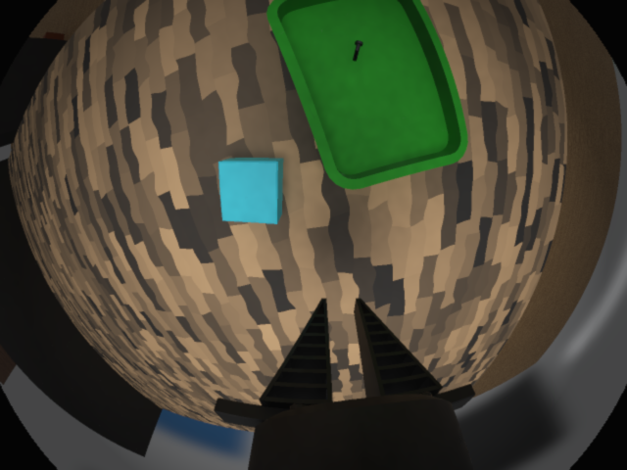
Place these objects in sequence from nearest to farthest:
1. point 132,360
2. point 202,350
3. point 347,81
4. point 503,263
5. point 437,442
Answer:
point 437,442 → point 347,81 → point 503,263 → point 202,350 → point 132,360

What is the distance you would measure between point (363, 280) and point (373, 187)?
0.086 meters

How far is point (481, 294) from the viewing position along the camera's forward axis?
8.01 inches

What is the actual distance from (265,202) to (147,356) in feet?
1.466

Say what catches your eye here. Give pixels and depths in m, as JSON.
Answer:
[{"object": "bolt", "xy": [357, 50], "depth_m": 0.106}, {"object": "block", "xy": [251, 189], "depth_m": 0.135}, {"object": "tray", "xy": [372, 90], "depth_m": 0.122}]

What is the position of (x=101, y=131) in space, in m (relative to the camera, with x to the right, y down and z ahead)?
(-0.221, -0.108, 0.128)

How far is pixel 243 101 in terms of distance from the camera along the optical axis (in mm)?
129

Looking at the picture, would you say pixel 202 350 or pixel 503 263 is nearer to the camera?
pixel 503 263

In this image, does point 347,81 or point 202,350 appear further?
point 202,350

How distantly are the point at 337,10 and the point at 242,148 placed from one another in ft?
0.425

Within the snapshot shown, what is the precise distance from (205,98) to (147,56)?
3.47 inches

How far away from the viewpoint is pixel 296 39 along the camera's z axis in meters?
0.106

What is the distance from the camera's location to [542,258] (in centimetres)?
18.2

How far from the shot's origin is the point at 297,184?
0.156m

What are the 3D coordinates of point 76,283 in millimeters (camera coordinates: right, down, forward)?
(-464, 95, 230)

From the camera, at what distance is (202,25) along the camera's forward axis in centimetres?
9.6

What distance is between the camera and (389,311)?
0.211m

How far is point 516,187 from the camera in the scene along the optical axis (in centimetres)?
14.6
